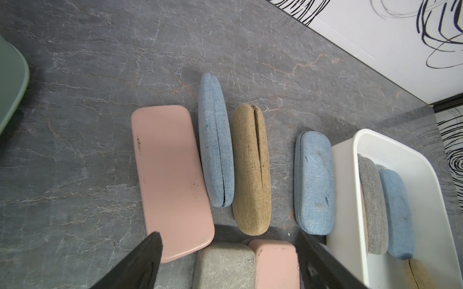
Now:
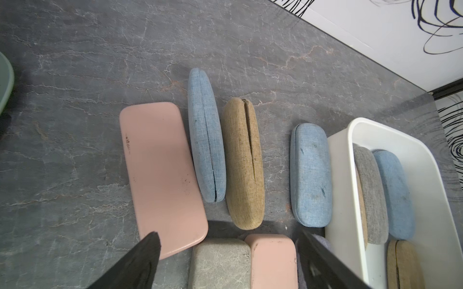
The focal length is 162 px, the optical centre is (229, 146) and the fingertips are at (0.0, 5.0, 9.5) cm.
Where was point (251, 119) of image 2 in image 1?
[260, 126]
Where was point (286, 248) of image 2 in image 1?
[289, 255]
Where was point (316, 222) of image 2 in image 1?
[319, 230]
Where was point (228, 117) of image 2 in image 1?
[237, 123]
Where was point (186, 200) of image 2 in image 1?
[194, 203]
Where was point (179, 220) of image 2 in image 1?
[186, 224]
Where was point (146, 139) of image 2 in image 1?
[157, 141]
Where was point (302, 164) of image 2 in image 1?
[307, 172]
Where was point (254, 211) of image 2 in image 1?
[261, 217]
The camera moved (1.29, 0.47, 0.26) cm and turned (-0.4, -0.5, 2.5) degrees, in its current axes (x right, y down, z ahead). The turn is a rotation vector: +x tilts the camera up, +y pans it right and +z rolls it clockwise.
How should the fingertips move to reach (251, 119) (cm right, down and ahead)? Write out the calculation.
Match in image 1: (260, 126)
Lens distortion: small
Corrected for the turn = (260, 126) rotated by (0.4, 0.5, -2.5) degrees = (261, 123)
Shift in x = 261 - 251 = 10 px
Pixels from centre = 261 - 229 = 32 px
Depth = (focal length * move right - pixels from centre * move ahead) / shift = (162 * 1.29 - 32 * 0.26) / 10 = (208.98 - 8.32) / 10 = 200.66 / 10 = 20.1 cm
Right of the camera: about 2.7 cm
Down from the camera: about -3.1 cm
Offset = (right, down, depth) - fingertips = (2.7, -3.1, 20.1) - (0.0, 5.0, 9.5) = (2.7, -8.1, 10.6) cm
Between the fingers? no
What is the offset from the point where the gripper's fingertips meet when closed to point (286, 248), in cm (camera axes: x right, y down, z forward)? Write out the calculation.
Match in image 1: (289, 255)
Lens distortion: small
Corrected for the turn = (289, 255) rotated by (0.4, 0.5, -2.5) degrees = (295, 251)
Shift in x = 295 - 286 = 9 px, too small to triangulate
Estimated depth: about 21.3 cm
Right of the camera: about 7.5 cm
Down from the camera: about 12.6 cm
Offset = (right, down, depth) - fingertips = (7.5, 12.6, 21.3) - (0.0, 5.0, 9.5) = (7.5, 7.6, 11.8) cm
Between the fingers? no
